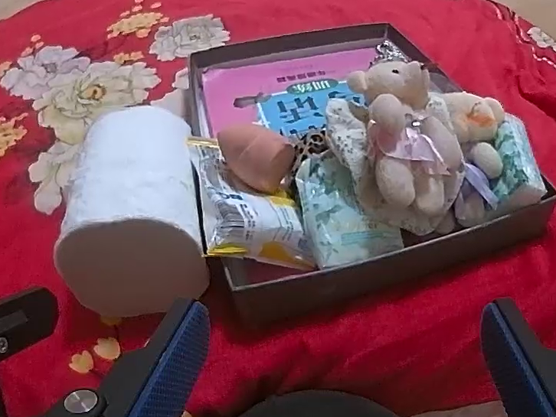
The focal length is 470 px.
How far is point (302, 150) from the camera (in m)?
0.325
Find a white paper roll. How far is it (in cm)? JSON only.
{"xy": [132, 203], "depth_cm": 24.2}
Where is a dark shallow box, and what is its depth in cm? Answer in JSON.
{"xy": [381, 280], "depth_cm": 28.0}
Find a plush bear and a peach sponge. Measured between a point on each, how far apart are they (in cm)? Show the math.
Plush bear: at (407, 135), depth ≈ 26.7 cm
Peach sponge: at (254, 150), depth ≈ 29.5 cm
Gap across the image ≈ 9.3 cm
Depth gap = 29.5 - 26.7 = 2.8 cm
Total distance = √(gap across the image² + depth gap²) = √(9.3² + 2.8²) = 9.7 cm
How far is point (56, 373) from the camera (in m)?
0.237
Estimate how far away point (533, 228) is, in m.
0.312
